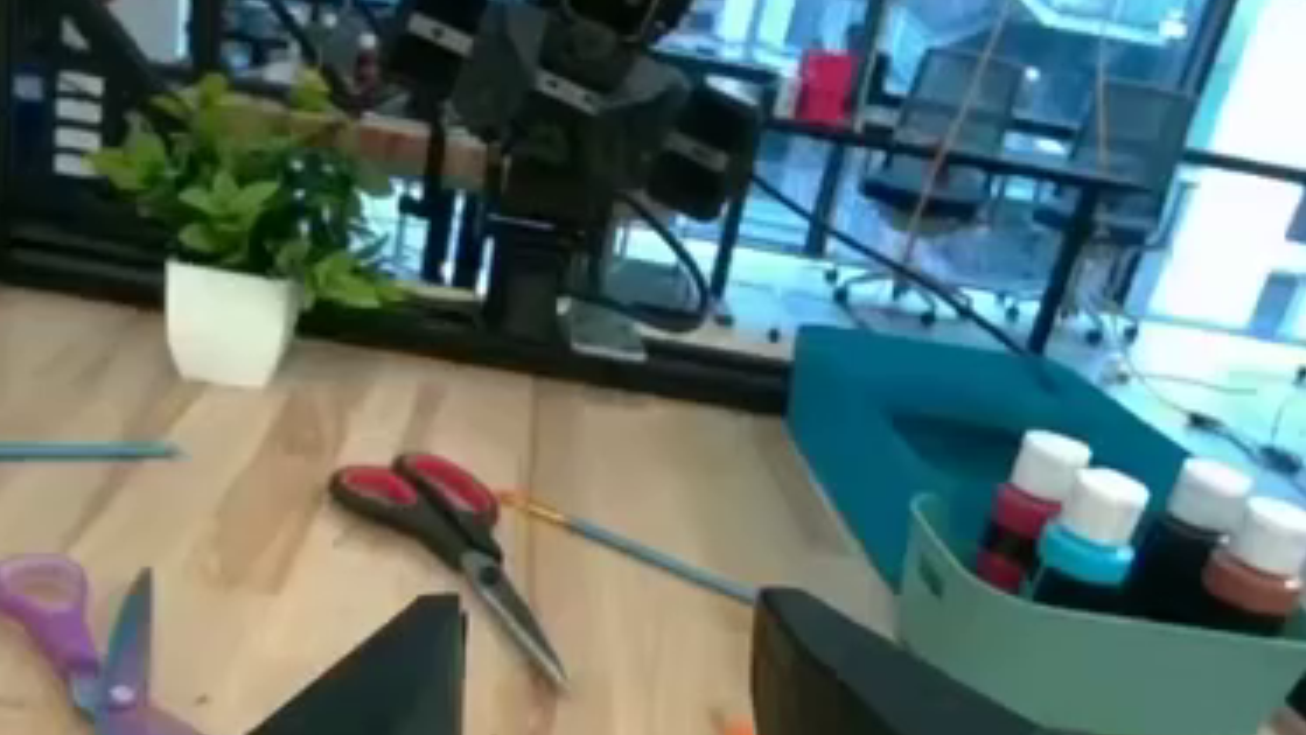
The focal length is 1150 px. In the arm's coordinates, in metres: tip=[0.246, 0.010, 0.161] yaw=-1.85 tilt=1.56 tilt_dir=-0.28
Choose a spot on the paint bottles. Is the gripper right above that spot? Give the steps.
Paint bottles: pixel (1090, 547)
Where the gripper would land: below the picture
Offset right in the picture ≈ 0.223 m
Offset up in the picture ≈ 0.301 m
Picture right, in the arm's axes = (cos(yaw), sin(yaw)) = (cos(-1.85), sin(-1.85)) = (-0.276, -0.961)
Picture up, in the arm's axes = (-sin(yaw), cos(yaw)) = (0.961, -0.276)
Move = offset right · picture right + offset up · picture up = 0.223 · (-0.276, -0.961) + 0.301 · (0.961, -0.276) = (0.228, -0.297) m
Target = tip + move = (0.246, 0.010) + (0.228, -0.297) = (0.474, -0.287) m
Length of the move = √(0.228² + (-0.297)²) = 0.374 m
Lined up (within 0.02 m)? 0.374 ≥ 0.02, so no
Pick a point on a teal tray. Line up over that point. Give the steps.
Teal tray: pixel (1055, 628)
Where the gripper would land: below the picture
Offset right in the picture ≈ 0.207 m
Offset up in the picture ≈ 0.280 m
Picture right, in the arm's axes = (cos(yaw), sin(yaw)) = (cos(-1.85), sin(-1.85)) = (-0.276, -0.961)
Picture up, in the arm's axes = (-sin(yaw), cos(yaw)) = (0.961, -0.276)
Move = offset right · picture right + offset up · picture up = 0.207 · (-0.276, -0.961) + 0.280 · (0.961, -0.276) = (0.212, -0.276) m
Target = tip + move = (0.246, 0.010) + (0.212, -0.276) = (0.458, -0.266) m
Length of the move = √(0.212² + (-0.276)²) = 0.348 m
Lined up to begin with (within 0.02 m)? 0.348 ≥ 0.02, so no
